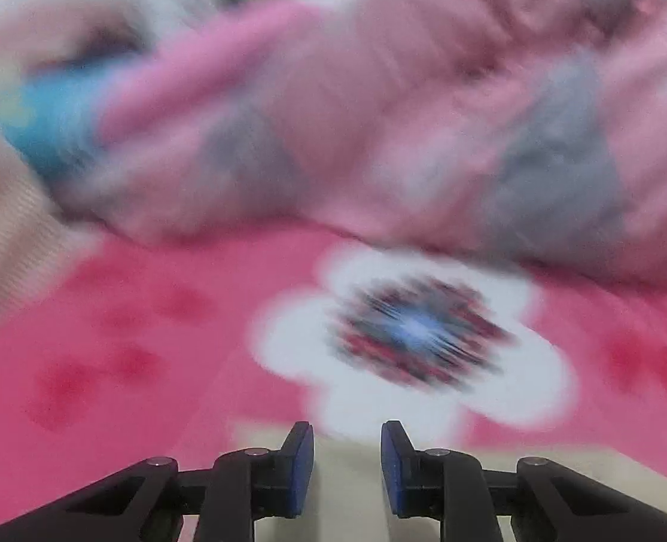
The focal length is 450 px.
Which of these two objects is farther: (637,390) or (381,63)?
(381,63)

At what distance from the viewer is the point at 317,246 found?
0.49 metres

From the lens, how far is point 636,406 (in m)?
0.26

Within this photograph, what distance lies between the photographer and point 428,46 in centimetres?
44.6

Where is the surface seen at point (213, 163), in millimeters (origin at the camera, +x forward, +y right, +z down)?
(491, -137, -126)

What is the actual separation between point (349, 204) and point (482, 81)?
0.698ft

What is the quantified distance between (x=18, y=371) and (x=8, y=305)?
176 millimetres

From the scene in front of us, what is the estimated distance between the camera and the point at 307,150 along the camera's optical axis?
0.48m

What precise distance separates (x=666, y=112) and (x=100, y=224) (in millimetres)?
755

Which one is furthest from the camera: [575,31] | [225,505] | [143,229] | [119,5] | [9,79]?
[119,5]

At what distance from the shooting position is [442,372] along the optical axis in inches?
12.36

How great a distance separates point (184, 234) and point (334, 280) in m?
0.21

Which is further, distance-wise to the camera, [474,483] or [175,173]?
[175,173]

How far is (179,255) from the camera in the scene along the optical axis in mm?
525

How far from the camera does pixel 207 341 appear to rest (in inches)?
14.98

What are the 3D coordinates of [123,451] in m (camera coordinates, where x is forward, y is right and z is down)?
(0.274, -0.151, 0.123)

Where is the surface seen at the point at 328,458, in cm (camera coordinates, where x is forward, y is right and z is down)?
(25.7, -0.4, 11.4)

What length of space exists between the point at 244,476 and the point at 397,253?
1.269 feet

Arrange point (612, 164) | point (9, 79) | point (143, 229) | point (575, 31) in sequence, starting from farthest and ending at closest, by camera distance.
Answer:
point (9, 79) > point (143, 229) > point (575, 31) > point (612, 164)

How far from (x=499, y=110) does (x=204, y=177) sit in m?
0.33

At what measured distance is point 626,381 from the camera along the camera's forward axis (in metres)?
0.28

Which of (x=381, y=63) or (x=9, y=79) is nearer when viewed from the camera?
(x=381, y=63)

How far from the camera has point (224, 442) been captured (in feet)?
0.91
